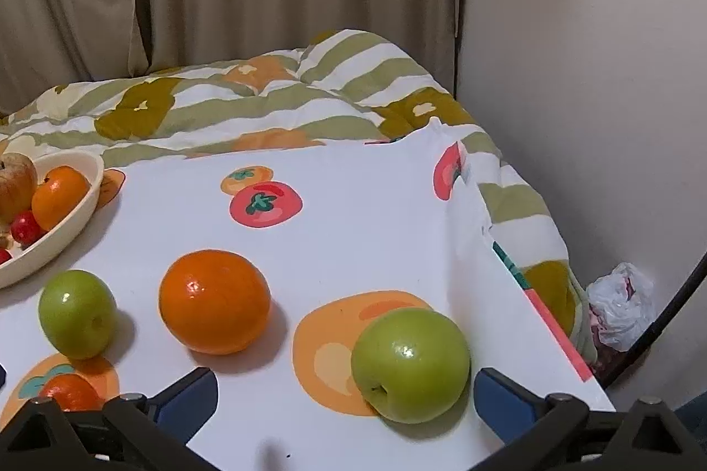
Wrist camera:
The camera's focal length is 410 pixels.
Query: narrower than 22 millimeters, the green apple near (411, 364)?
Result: No
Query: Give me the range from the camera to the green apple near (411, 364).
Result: The depth is 168 millimeters.
